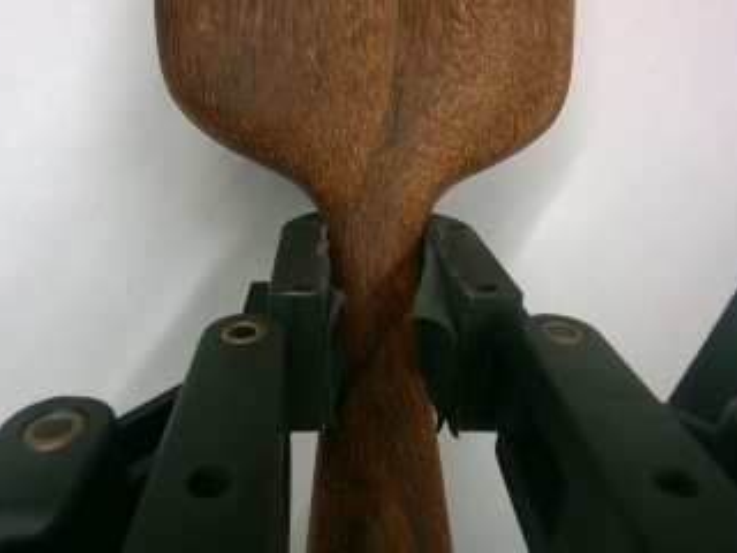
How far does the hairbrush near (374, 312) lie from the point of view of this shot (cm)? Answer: 9.3
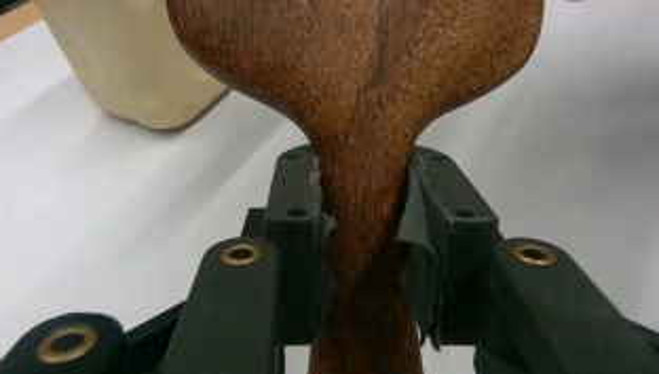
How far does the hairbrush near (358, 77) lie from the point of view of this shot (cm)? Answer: 9.1
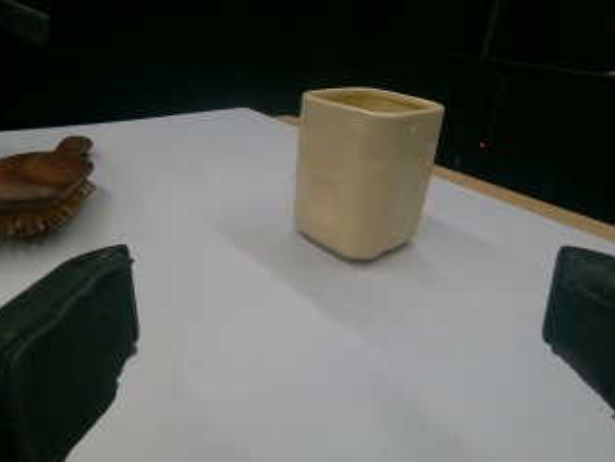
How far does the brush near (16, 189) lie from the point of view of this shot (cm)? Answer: 27.1
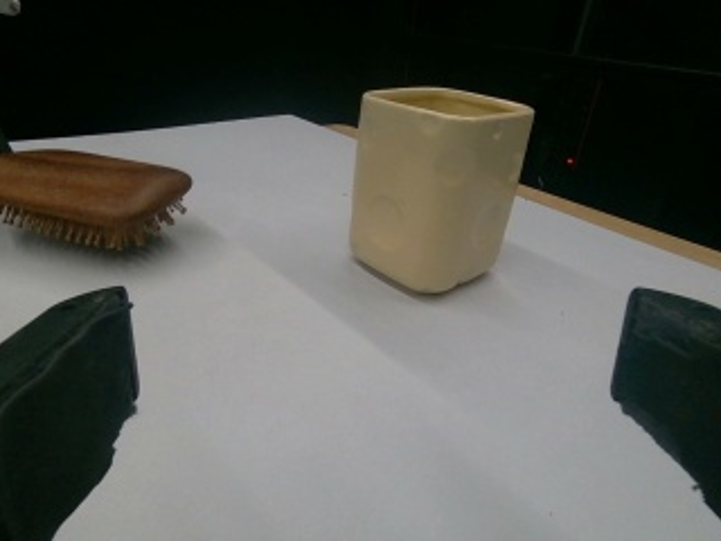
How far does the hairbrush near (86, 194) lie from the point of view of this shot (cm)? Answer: 29.5
